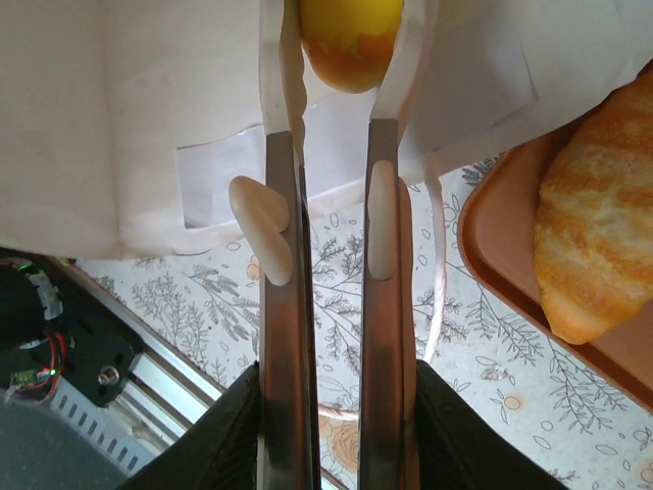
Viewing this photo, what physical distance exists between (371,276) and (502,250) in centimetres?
15.1

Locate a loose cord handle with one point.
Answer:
[439, 277]

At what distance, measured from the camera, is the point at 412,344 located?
0.08 m

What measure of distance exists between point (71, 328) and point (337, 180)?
233 mm

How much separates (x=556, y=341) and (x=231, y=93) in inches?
8.80

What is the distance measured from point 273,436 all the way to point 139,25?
0.853 ft

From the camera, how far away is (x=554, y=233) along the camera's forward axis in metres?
0.17

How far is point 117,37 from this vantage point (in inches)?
9.62

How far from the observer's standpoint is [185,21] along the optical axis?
232mm

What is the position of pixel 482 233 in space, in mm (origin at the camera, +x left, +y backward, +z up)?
(-82, -210, 8)

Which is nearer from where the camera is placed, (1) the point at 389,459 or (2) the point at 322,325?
(1) the point at 389,459

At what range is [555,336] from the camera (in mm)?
200

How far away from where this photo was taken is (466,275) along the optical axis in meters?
0.22

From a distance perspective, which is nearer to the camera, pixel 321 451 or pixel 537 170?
pixel 537 170

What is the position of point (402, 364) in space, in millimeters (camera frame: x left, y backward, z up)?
(-15, -78, -23)

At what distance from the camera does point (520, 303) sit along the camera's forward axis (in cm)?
20.9

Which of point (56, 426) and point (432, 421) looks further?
point (56, 426)

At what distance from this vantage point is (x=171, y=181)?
0.25 metres

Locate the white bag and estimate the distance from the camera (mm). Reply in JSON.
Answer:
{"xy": [154, 102], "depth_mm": 246}
